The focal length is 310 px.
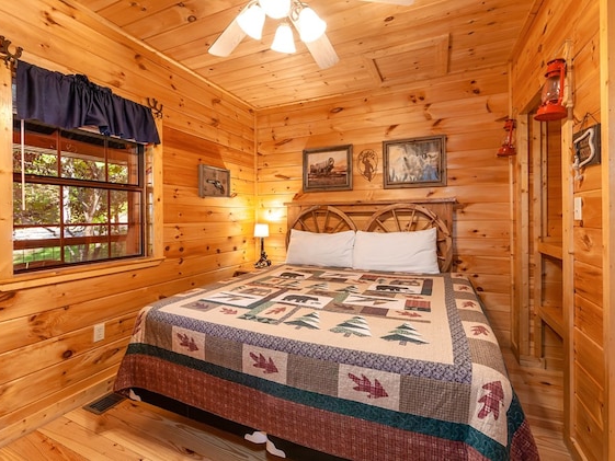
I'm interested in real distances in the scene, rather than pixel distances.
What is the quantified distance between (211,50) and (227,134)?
1.47 meters

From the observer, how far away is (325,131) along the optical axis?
349 centimetres

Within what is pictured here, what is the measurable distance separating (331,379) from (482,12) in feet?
8.01

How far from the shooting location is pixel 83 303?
195 cm

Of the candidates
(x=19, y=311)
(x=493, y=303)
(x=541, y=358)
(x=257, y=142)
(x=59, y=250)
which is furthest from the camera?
(x=257, y=142)

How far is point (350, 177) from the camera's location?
11.0 feet

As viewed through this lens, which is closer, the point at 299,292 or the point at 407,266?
the point at 299,292

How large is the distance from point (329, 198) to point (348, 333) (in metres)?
2.32

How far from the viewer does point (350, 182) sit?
11.1 ft

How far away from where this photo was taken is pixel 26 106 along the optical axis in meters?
1.65

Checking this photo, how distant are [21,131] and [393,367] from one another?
228cm

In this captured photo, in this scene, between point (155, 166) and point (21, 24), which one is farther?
point (155, 166)

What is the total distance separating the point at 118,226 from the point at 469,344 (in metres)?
2.42

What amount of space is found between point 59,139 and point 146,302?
4.21ft

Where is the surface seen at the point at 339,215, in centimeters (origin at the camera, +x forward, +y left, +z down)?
(334, -34, -17)

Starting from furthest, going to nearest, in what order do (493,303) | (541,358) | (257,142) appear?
(257,142)
(493,303)
(541,358)

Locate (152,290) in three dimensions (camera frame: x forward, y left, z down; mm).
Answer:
(2458, 1248, 486)

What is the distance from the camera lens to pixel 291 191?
368cm

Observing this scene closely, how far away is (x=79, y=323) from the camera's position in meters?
1.93

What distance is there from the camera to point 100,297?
6.74 ft

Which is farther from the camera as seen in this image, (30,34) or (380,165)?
(380,165)

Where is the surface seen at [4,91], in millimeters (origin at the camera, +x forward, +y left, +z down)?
(1579, 1583, -728)

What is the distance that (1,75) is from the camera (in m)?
1.57
